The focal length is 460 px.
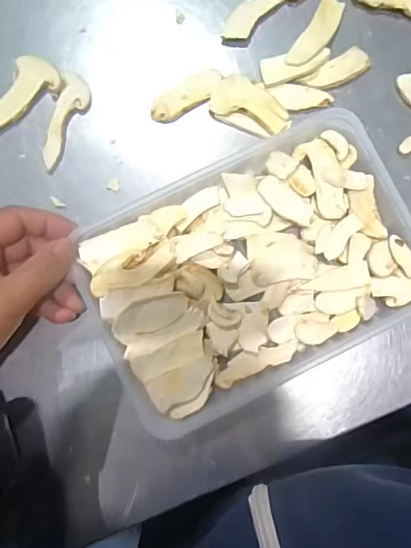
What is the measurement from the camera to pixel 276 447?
34.5cm

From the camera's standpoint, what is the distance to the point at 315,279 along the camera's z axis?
1.103ft

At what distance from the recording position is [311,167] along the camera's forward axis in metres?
0.346

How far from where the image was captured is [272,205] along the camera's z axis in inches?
13.47

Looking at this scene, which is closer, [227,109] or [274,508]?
[274,508]

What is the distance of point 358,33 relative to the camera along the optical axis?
0.371 m

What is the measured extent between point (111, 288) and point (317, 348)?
152 millimetres

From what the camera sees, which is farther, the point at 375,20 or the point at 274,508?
the point at 375,20

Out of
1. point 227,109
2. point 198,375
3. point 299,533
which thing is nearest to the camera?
point 299,533

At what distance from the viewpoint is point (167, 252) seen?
332 mm

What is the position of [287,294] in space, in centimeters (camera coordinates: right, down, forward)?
(6.0, 1.5, 33.6)

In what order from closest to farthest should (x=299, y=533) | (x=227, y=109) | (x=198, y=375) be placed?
(x=299, y=533), (x=198, y=375), (x=227, y=109)

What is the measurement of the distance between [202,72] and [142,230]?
0.138 meters

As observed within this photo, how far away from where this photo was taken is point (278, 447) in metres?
0.345

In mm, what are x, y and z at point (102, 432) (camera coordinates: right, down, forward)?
(-75, 117, 339)

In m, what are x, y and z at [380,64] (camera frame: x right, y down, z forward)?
(0.139, -0.166, 0.369)

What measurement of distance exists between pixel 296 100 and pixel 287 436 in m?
0.259

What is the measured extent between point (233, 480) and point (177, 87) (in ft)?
0.990

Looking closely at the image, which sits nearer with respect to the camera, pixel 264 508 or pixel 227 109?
pixel 264 508

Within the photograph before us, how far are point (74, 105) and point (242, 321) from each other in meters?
0.209

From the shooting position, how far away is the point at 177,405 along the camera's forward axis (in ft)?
1.047

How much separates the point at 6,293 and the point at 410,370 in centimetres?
29.1

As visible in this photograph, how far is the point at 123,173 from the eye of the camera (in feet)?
1.189
